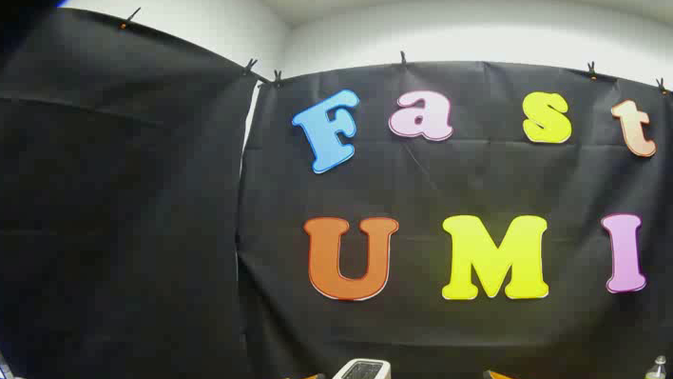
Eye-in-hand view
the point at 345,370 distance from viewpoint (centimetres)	63
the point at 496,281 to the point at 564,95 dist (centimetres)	85
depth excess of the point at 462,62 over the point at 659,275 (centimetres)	54
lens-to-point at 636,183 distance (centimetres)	65
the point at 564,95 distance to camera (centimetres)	88
